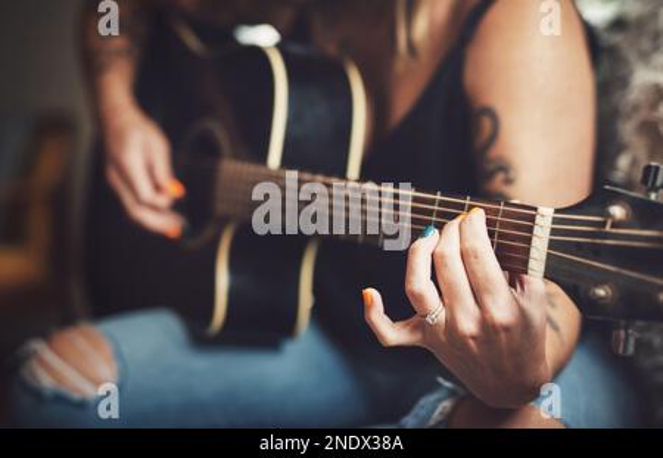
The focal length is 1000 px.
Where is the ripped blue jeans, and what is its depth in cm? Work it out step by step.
Pixel: (289, 385)
Edge pixels: (15, 380), (634, 389)
Size in pixels = √((634 − 15)² + (389 − 380)²) = 619 px
Actual size ≈ 57.8 cm
Depth = focal length × actual size / size in pixels = 1000 × 57.8 / 619 = 93.4 cm
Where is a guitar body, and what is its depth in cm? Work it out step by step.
Pixel: (229, 251)
Edge pixels: (170, 307), (305, 50)
Size in pixels = √((305 − 170)² + (307 − 50)²) = 290 px
Actual size ≈ 27.6 cm
Depth = focal length × actual size / size in pixels = 1000 × 27.6 / 290 = 95.2 cm
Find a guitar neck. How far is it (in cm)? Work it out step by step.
Pixel: (376, 212)
Edge pixels: (217, 186), (547, 236)
Size in pixels = √((547 − 217)² + (236 − 186)²) = 334 px
Actual size ≈ 25.7 cm
Depth = focal length × actual size / size in pixels = 1000 × 25.7 / 334 = 76.9 cm
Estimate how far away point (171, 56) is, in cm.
111.4
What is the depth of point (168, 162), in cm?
105.6
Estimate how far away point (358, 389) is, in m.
0.917
